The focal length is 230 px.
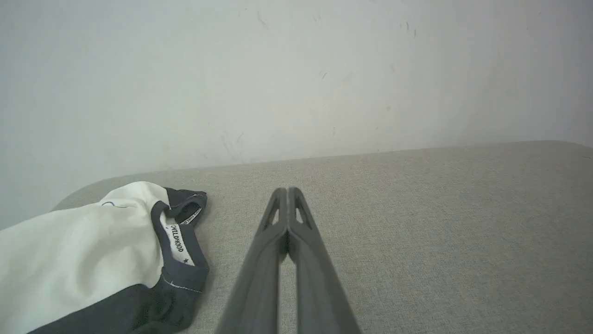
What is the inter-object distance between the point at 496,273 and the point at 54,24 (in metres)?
0.749

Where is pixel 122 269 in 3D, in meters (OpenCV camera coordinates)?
(-0.159, 0.099, 0.204)

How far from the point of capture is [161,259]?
0.799 feet

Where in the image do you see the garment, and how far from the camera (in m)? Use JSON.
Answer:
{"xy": [83, 255], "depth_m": 0.192}

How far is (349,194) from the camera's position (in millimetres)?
323

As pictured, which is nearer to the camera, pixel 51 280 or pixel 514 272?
pixel 51 280

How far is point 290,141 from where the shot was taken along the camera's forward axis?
55.6 centimetres

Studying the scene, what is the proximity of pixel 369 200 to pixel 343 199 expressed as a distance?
3.6 centimetres

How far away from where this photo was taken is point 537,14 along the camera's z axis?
0.420 meters

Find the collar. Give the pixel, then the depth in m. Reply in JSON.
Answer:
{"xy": [178, 241], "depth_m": 0.237}

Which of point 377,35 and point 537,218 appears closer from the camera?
point 537,218

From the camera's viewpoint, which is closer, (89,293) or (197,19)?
(89,293)

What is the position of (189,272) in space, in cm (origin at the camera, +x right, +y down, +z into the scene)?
(-9.7, 10.1, 20.7)

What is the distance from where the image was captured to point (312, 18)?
41.1 centimetres

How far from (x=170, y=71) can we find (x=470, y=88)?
652 millimetres

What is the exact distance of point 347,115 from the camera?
1.722 ft

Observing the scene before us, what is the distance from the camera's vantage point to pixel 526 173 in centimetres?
35.0

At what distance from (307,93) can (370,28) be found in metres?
0.172

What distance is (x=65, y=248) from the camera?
0.191 meters
